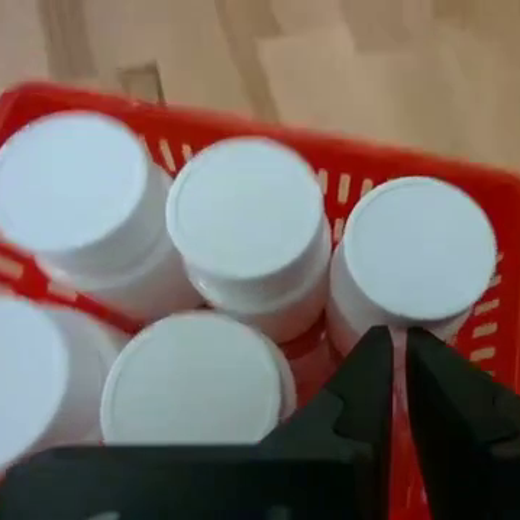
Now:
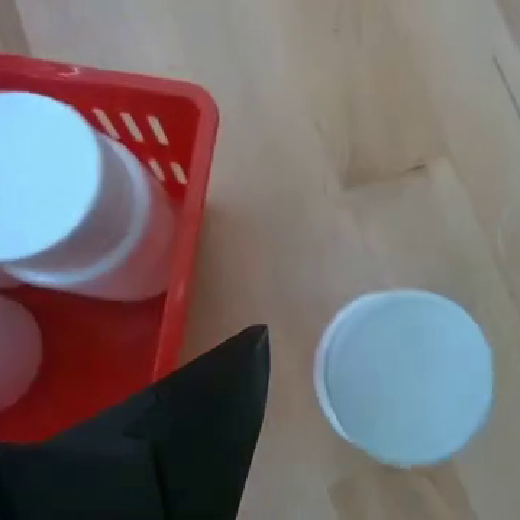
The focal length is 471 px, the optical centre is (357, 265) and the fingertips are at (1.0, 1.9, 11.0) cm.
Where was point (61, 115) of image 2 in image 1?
[460, 201]
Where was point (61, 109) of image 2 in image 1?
[460, 196]
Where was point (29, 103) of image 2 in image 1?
[436, 191]
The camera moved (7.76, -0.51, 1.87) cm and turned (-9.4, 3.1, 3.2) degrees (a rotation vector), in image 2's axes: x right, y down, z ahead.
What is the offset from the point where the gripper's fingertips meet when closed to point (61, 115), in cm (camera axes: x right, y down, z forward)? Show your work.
Same point in image 1: (460, 201)
Lens distortion: small
Corrected for the turn = (460, 201) rotated by (9.4, -3.1, -3.2) degrees = (431, 116)
Disparity in x = 431 - 61 = 370 px
Pixels from centre = 431 - 357 = 74 px
Depth = (focal length * move right - pixels from centre * move ahead) / disparity = (471 * 7.76 - 74 * 1.87) / 370 = (3654.96 - 138.38) / 370 = 3516.58 / 370 = 9.5 cm
Right of the camera = (x - centre x) * depth / focal length = (61 - 357) * 9.5 / 471 = -6.0 cm
Down from the camera = (y - centre y) * depth / focal length = (115 - 265) * 9.5 / 471 = -3.0 cm
Offset = (right, down, depth) - fingertips = (-6.0, -3.0, 9.5) - (1.0, 1.9, 11.0) = (-7.0, -4.9, -1.5) cm
If I closed now, would that point be between the fingertips? no
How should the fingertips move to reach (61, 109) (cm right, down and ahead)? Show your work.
Same point in image 1: (460, 196)
Lens distortion: small
Corrected for the turn = (460, 196) rotated by (9.4, -3.1, -3.2) degrees = (431, 110)
Disparity in x = 431 - 61 = 370 px
Pixels from centre = 431 - 357 = 74 px
Depth = (focal length * move right - pixels from centre * move ahead) / disparity = (471 * 7.76 - 74 * 1.87) / 370 = (3654.96 - 138.38) / 370 = 3516.58 / 370 = 9.5 cm
Right of the camera = (x - centre x) * depth / focal length = (61 - 357) * 9.5 / 471 = -6.0 cm
Down from the camera = (y - centre y) * depth / focal length = (109 - 265) * 9.5 / 471 = -3.1 cm
Offset = (right, down, depth) - fingertips = (-6.0, -3.1, 9.5) - (1.0, 1.9, 11.0) = (-7.0, -5.0, -1.5) cm
If I closed now, would that point be between the fingertips? no
